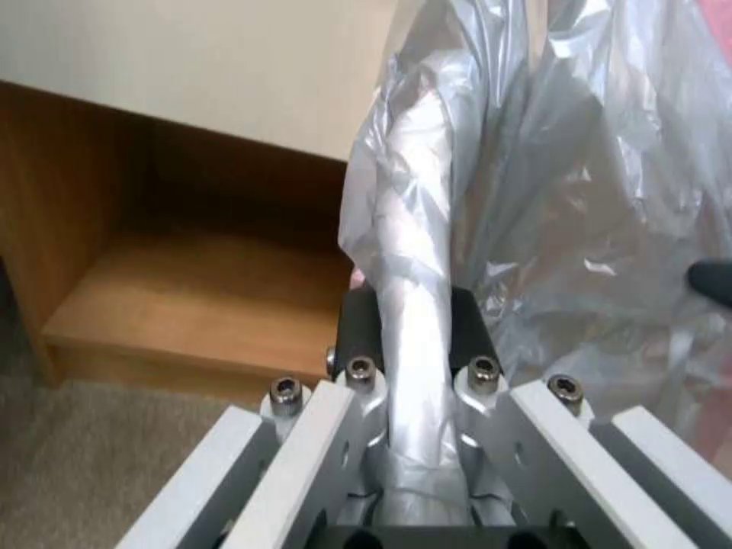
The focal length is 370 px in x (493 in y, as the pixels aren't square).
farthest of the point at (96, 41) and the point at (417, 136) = point at (96, 41)
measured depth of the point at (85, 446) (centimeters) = 39.9
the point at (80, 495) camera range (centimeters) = 37.2
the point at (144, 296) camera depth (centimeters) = 45.4
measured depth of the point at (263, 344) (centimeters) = 45.0
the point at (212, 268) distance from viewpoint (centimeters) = 51.2
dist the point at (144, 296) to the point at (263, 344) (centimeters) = 15.5
